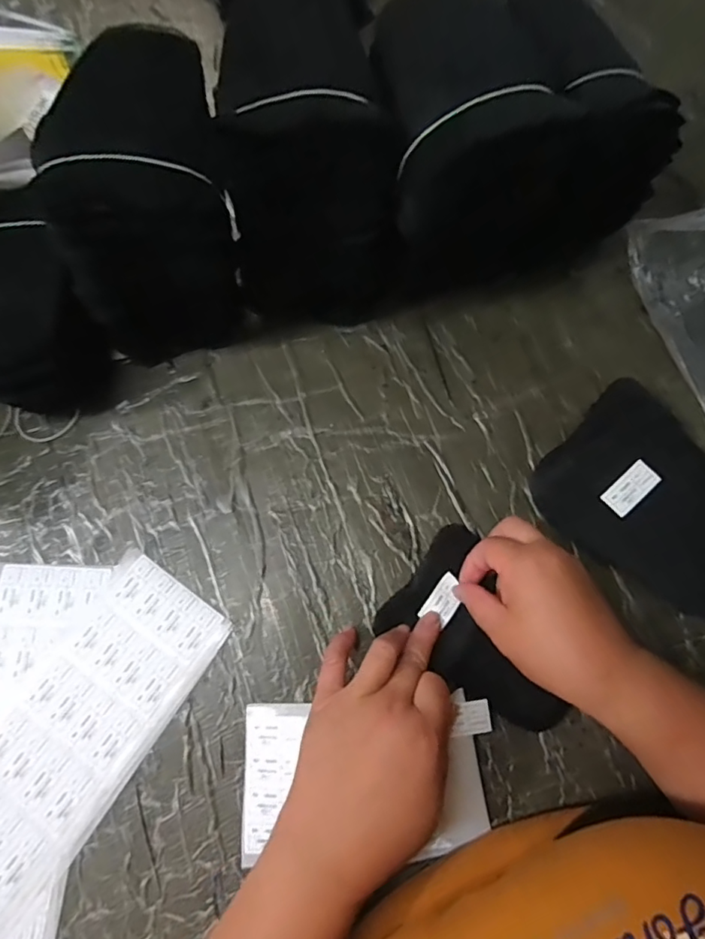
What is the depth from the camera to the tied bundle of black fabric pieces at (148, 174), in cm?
39.0
